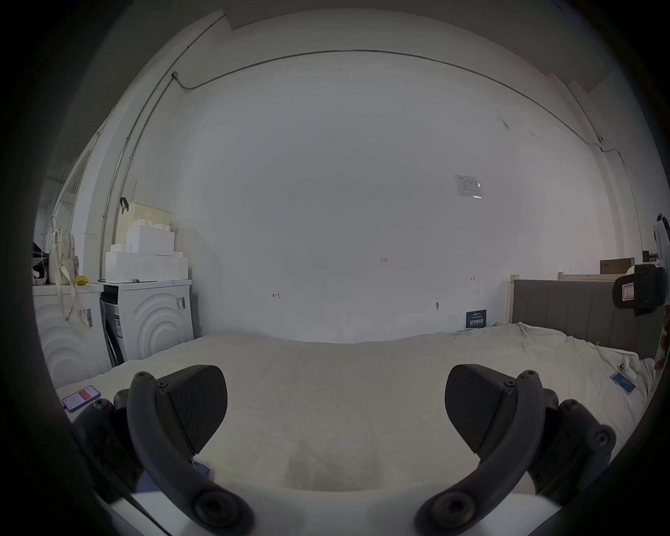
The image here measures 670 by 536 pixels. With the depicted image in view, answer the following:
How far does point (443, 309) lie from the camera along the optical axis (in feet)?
3.62

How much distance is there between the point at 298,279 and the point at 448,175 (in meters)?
1.22

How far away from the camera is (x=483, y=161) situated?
43.41 inches

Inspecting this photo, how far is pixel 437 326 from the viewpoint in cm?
109.9

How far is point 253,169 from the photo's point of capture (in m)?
1.20

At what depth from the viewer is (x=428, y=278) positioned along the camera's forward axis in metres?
1.11

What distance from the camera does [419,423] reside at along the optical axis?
1.195 ft

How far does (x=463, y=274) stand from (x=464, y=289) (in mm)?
99

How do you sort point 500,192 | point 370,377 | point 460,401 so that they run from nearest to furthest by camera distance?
point 460,401, point 370,377, point 500,192

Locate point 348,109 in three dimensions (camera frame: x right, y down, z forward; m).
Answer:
(0.096, -1.195, 1.174)

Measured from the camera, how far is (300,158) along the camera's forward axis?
118.1cm

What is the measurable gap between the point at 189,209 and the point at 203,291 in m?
0.66

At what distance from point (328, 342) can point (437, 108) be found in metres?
1.96

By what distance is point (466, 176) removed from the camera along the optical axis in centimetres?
111.3

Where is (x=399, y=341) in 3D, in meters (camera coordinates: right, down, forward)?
(0.355, 0.403, 1.022)

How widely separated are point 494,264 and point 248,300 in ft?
5.49

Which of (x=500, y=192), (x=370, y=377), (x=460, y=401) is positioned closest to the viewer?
(x=460, y=401)

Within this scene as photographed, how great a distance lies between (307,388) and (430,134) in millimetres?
1690

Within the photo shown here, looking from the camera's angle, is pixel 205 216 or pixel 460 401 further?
pixel 205 216

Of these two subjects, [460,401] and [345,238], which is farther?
[345,238]

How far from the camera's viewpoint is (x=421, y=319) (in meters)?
1.11

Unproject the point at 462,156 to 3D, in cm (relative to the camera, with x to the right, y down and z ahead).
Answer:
(94.3, -83.3, 111.6)
